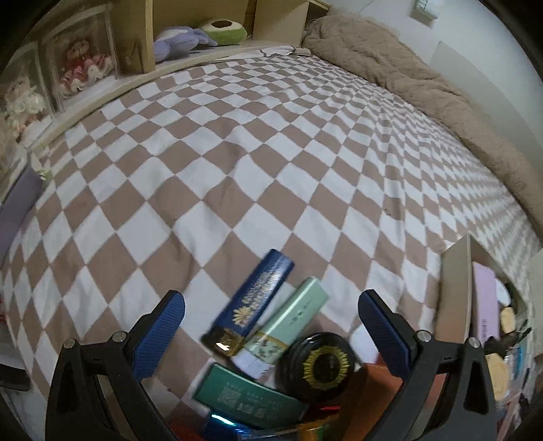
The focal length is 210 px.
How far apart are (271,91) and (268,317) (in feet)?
1.218

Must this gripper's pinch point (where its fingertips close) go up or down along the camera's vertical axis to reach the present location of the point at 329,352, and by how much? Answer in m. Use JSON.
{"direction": "down", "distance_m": 0.040}

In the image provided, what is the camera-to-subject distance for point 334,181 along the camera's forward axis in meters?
0.221

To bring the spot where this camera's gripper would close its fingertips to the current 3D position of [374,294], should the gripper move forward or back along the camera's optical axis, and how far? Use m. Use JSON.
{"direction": "back", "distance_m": 0.034}

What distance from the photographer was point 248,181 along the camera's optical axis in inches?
7.41

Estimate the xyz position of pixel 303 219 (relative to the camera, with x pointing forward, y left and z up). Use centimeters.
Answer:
(18.1, -3.0, 1.1)

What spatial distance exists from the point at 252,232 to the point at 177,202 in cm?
6.8

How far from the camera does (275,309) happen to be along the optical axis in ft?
0.439

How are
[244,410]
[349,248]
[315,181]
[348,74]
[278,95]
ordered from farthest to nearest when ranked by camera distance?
[348,74] → [278,95] → [315,181] → [349,248] → [244,410]

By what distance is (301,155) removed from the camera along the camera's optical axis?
9.12 inches

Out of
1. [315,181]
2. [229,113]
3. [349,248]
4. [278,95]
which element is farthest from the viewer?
[278,95]

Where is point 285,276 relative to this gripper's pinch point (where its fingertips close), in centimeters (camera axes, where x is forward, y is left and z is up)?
(1.2, -1.1, 0.4)

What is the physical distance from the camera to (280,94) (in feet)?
1.041

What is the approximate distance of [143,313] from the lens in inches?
4.38

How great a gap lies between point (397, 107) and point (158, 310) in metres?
0.737

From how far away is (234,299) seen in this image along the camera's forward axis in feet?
0.419

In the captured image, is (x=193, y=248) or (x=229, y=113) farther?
(x=229, y=113)

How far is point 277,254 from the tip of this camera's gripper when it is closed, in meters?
0.027

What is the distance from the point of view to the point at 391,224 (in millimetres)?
206

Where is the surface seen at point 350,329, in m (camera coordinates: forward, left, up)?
(0.136, -0.061, -0.073)

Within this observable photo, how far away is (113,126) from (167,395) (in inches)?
12.39

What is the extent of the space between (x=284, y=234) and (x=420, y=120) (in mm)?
659

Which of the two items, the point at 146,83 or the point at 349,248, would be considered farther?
the point at 146,83

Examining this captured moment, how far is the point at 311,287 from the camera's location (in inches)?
5.51

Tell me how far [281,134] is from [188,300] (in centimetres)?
22.0

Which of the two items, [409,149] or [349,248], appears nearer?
[349,248]

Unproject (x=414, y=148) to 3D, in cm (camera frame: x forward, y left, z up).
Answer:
(33.8, -30.7, 17.8)
